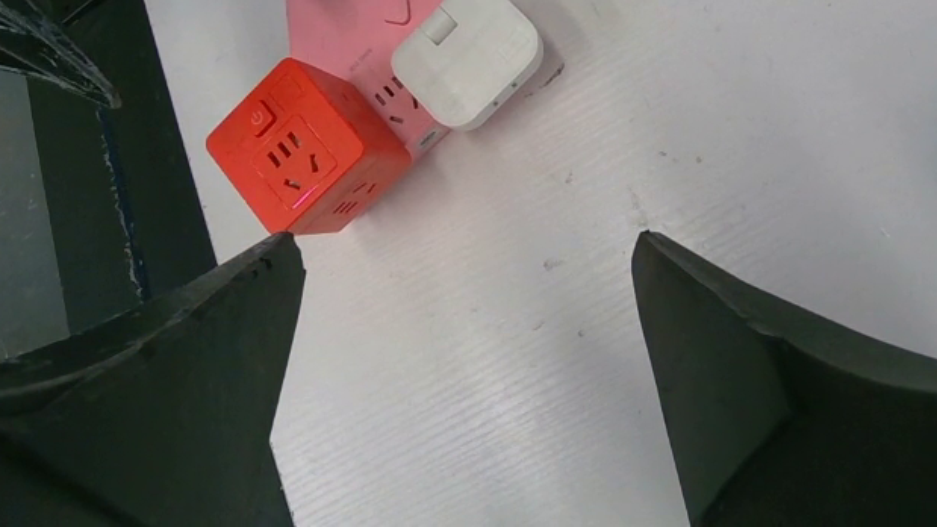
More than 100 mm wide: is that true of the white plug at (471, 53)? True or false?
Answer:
False.
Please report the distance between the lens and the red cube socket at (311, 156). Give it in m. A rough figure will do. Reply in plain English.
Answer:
The z-distance from the camera to the red cube socket at (311, 156) is 0.28 m.
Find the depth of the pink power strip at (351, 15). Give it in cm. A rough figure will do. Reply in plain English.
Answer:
The camera sees the pink power strip at (351, 15) at a depth of 34 cm.
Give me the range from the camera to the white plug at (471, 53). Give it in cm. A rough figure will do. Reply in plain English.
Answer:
The distance between the lens and the white plug at (471, 53) is 31 cm.
